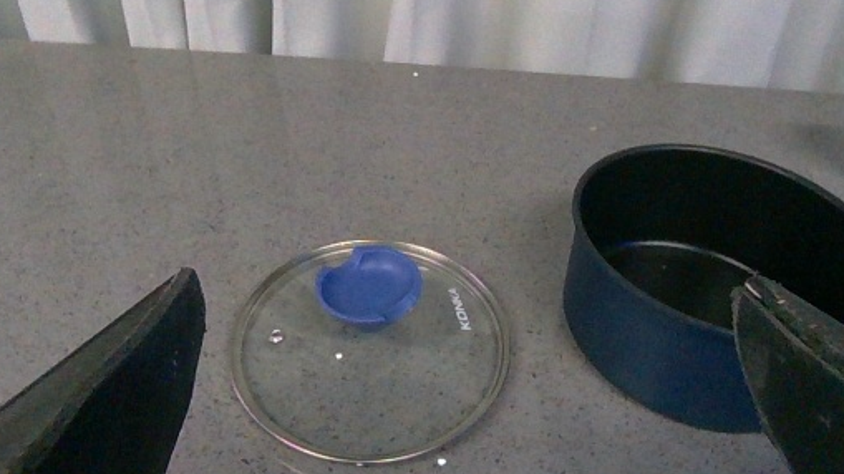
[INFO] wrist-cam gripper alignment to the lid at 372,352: 1.0 inches to the left, 9.1 inches down
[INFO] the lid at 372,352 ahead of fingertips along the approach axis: 8.2 inches
